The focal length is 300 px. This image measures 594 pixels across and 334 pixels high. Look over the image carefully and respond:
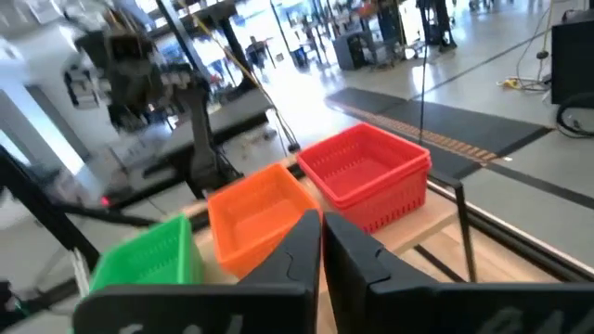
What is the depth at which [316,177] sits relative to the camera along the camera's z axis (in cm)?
35.8

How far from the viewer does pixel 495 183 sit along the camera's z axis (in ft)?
5.715

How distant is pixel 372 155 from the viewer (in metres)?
0.436

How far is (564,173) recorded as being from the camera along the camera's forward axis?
1619 mm

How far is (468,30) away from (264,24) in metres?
3.126

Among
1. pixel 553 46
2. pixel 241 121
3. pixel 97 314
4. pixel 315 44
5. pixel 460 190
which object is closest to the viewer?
pixel 97 314

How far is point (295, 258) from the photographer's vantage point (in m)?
0.068

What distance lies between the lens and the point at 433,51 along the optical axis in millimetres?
4238

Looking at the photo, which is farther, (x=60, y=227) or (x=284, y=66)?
(x=284, y=66)

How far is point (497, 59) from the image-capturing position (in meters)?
3.256

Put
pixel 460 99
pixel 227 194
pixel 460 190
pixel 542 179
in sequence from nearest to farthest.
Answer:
pixel 460 190 → pixel 227 194 → pixel 542 179 → pixel 460 99

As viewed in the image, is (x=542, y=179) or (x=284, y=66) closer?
(x=542, y=179)

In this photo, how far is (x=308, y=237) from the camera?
0.081 meters

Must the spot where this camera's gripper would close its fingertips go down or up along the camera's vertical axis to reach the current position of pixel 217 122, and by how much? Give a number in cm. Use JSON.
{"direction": "up", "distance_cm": 19.9}

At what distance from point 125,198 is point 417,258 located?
0.992 m

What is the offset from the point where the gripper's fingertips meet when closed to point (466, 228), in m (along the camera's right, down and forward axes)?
(0.187, 0.050, 0.233)

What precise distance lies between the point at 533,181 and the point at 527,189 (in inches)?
2.92

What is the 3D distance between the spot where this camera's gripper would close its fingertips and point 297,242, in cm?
3.4

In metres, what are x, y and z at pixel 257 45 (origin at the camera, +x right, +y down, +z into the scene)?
(-0.552, -1.866, 4.553)

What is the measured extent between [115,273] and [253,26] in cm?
467.0

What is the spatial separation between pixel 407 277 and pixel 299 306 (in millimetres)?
34

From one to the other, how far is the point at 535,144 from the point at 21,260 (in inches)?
172.87

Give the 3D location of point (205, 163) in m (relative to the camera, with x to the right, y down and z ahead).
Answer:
(-0.221, -0.012, 0.751)

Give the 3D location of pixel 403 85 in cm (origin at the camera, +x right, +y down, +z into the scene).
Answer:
(131.0, -99.2, 358.4)

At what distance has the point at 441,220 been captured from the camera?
0.331 metres

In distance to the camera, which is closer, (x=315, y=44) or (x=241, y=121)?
(x=241, y=121)

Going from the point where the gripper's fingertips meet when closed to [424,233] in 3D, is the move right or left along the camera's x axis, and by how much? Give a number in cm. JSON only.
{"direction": "right", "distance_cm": 13.3}
